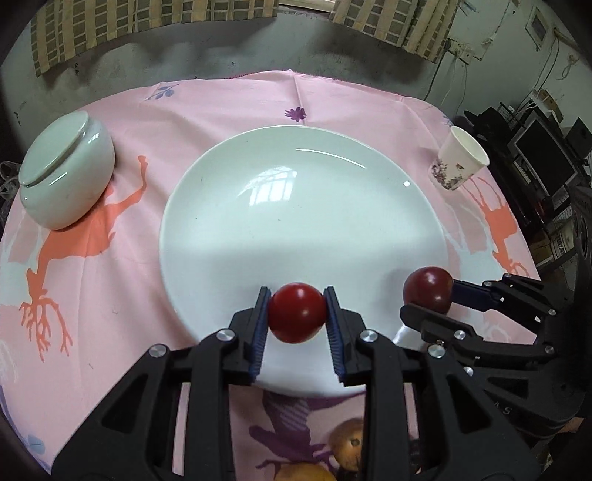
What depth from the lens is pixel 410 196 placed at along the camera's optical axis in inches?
8.95

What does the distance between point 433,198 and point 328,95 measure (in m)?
0.238

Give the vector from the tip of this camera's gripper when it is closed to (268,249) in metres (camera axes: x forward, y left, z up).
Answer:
(0.059, 0.023, 0.023)

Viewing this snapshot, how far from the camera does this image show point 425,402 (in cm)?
5.1

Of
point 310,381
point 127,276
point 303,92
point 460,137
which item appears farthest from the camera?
point 303,92

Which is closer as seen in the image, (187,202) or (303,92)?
(187,202)

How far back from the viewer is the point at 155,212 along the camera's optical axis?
0.185m

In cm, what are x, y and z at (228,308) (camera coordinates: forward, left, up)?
(15.7, 5.0, -5.4)

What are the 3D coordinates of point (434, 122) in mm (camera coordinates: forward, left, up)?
(380, -301, 245)

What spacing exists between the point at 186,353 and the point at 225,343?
0.018 meters

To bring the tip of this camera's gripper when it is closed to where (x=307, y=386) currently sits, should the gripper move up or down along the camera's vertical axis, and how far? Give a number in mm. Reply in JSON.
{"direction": "down", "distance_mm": 59}

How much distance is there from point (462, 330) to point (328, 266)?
12.1 centimetres

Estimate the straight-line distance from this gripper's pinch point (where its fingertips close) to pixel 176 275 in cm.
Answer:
8.3

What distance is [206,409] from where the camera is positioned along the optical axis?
0.142ft

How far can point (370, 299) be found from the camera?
182mm

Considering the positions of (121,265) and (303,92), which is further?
(303,92)

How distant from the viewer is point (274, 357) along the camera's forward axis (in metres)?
0.140

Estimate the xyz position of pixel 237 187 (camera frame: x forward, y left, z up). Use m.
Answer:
(0.210, 0.056, 0.046)

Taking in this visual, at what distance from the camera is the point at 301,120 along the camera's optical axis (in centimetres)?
27.7

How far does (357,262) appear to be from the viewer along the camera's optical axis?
19.8 cm

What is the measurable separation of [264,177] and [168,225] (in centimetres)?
10.7

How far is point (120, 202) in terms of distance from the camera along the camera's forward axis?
0.596 ft

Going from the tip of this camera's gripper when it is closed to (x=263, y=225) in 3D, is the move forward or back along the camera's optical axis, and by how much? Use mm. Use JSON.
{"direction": "forward", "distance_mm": 69}

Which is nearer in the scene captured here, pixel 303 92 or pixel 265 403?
pixel 265 403

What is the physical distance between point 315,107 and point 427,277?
28.1 cm

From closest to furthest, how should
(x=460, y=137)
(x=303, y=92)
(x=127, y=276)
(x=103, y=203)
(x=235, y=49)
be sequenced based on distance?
1. (x=127, y=276)
2. (x=103, y=203)
3. (x=460, y=137)
4. (x=303, y=92)
5. (x=235, y=49)

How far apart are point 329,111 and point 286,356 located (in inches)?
12.58
